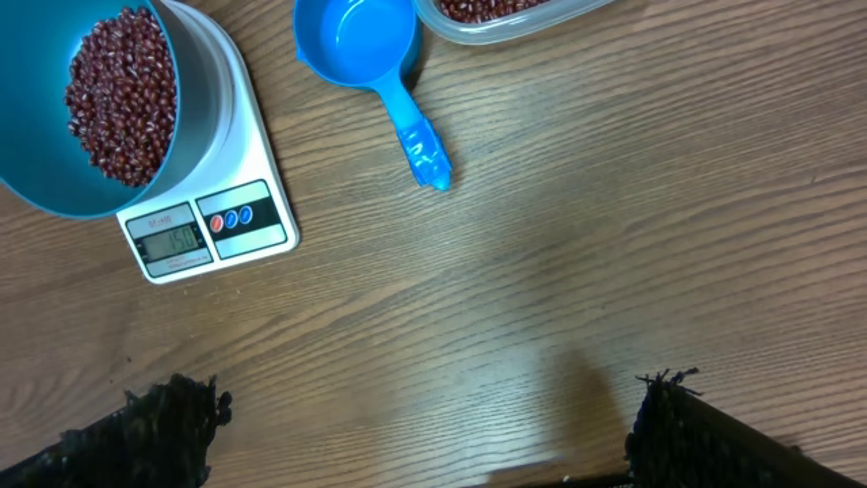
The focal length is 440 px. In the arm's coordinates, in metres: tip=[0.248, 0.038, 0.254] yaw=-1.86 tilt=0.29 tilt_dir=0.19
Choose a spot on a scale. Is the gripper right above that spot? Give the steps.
Scale: at (212, 225)
Where the gripper would land: (477, 231)
Error right in the picture ≈ -0.221 m
Error up in the picture ≈ 0.000 m
Picture right, in the arm's axes = (cos(yaw), sin(yaw)) = (cos(-1.86), sin(-1.86)) = (-0.285, -0.958)
Picture up, in the arm's axes = (-sin(yaw), cos(yaw)) = (0.958, -0.285)
Move = error right × picture right + error up × picture up = -0.221 × (-0.285, -0.958) + 0.000 × (0.958, -0.285) = (0.063, 0.212) m
New position = tip + move = (0.248, 0.038) + (0.063, 0.212) = (0.311, 0.250) m
Distance to move = √(0.063² + 0.212²) = 0.221 m
Lined up (within 0.02 m)? 0.221 ≥ 0.02, so no
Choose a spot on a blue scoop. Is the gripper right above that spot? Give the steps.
Blue scoop: at (356, 34)
Where the gripper would land: (477, 231)
Error right in the picture ≈ -0.096 m
Error up in the picture ≈ 0.152 m
Picture right, in the arm's axes = (cos(yaw), sin(yaw)) = (cos(-1.86), sin(-1.86)) = (-0.285, -0.958)
Picture up, in the arm's axes = (-sin(yaw), cos(yaw)) = (0.958, -0.285)
Move = error right × picture right + error up × picture up = -0.096 × (-0.285, -0.958) + 0.152 × (0.958, -0.285) = (0.173, 0.049) m
New position = tip + move = (0.248, 0.038) + (0.173, 0.049) = (0.421, 0.087) m
Distance to move = √(0.173² + 0.049²) = 0.180 m
Lined up (within 0.02 m)? 0.180 ≥ 0.02, so no
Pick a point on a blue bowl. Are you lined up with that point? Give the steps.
Blue bowl: at (46, 171)
Where the gripper would land: (477, 231)
Error right in the picture ≈ -0.309 m
Error up in the picture ≈ 0.045 m
Picture right, in the arm's axes = (cos(yaw), sin(yaw)) = (cos(-1.86), sin(-1.86)) = (-0.285, -0.958)
Picture up, in the arm's axes = (-sin(yaw), cos(yaw)) = (0.958, -0.285)
Move = error right × picture right + error up × picture up = -0.309 × (-0.285, -0.958) + 0.045 × (0.958, -0.285) = (0.131, 0.283) m
New position = tip + move = (0.248, 0.038) + (0.131, 0.283) = (0.379, 0.321) m
Distance to move = √(0.131² + 0.283²) = 0.312 m
Lined up (within 0.02 m)? 0.312 ≥ 0.02, so no
